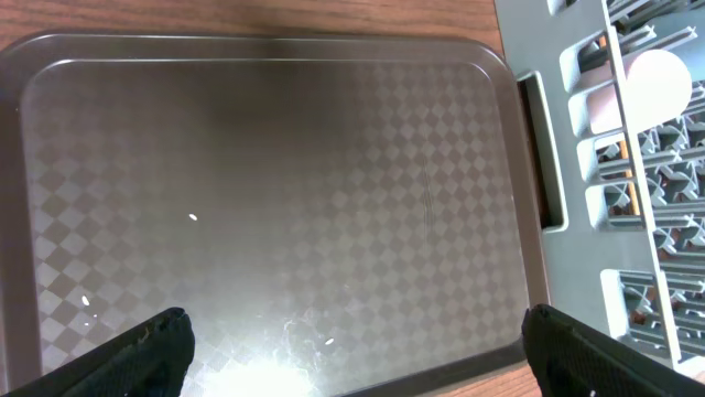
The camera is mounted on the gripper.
Estimate how far from the lens pixel (626, 300) is.

~29.5 centimetres

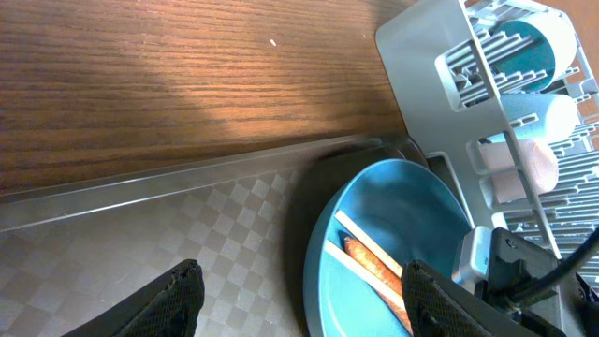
Estimate how far from the lens pixel (547, 228) is.

~28.1 centimetres

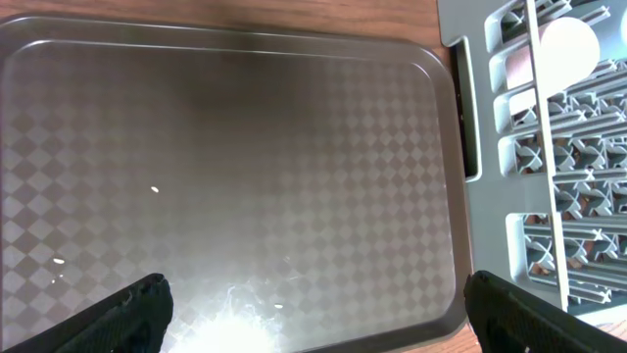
Estimate how far from the lens pixel (436, 292) is.

~32.5 centimetres

